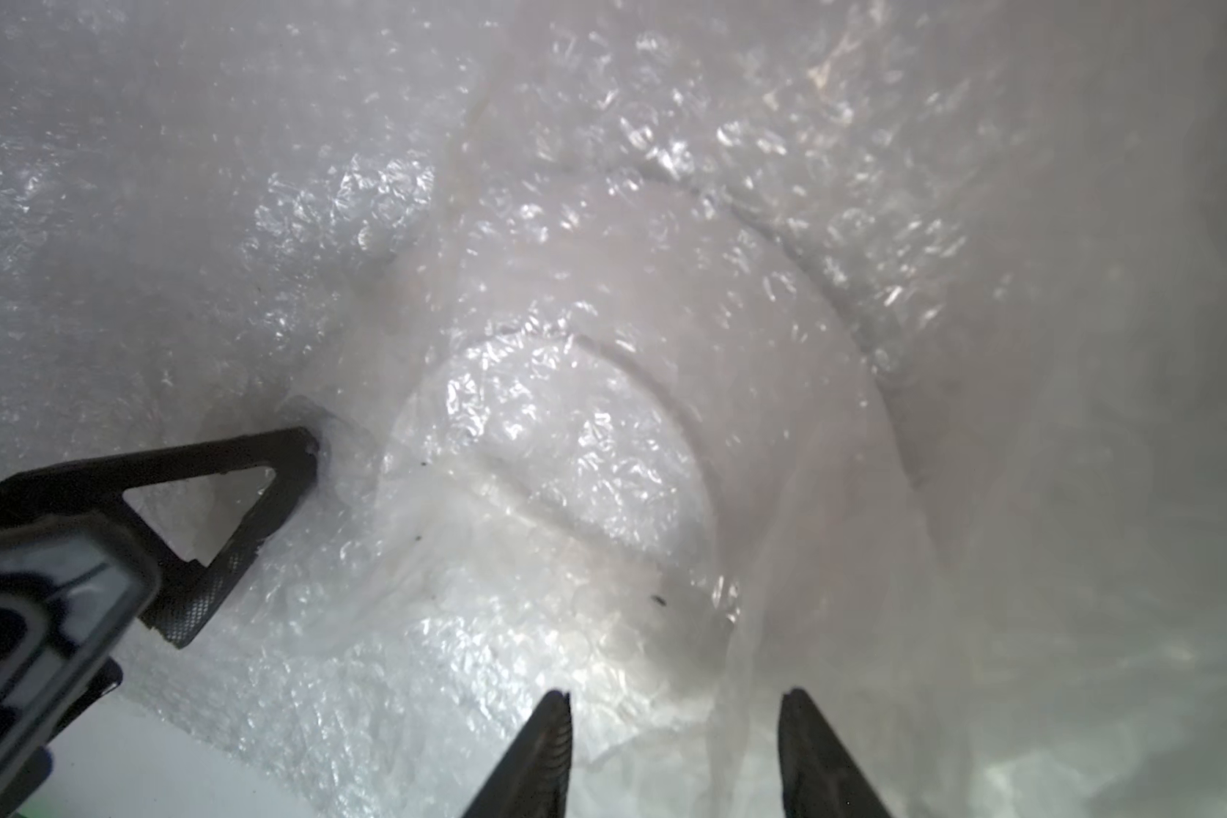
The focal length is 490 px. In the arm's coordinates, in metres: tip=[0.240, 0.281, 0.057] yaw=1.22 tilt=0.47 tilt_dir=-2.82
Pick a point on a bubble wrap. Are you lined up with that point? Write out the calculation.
Bubble wrap: at (642, 273)
Going straight down, the gripper lands at: (724, 617)
Gap right in the image ~ -0.022 m
Gap up in the image ~ 0.086 m
Image right, in the arm's axes = (cos(yaw), sin(yaw)) = (cos(1.22), sin(1.22)) = (0.344, 0.939)
Image up, in the arm's axes = (-sin(yaw), cos(yaw)) = (-0.939, 0.344)
Move = gap right * image right + gap up * image up = -0.022 * (0.344, 0.939) + 0.086 * (-0.939, 0.344) = (-0.088, 0.009) m
Target = tip + move = (0.240, 0.281) + (-0.088, 0.009) = (0.152, 0.290) m
Distance to move = sqrt((-0.088)**2 + 0.009**2) = 0.088 m
Lined up (within 0.02 m)? 0.088 >= 0.02, so no
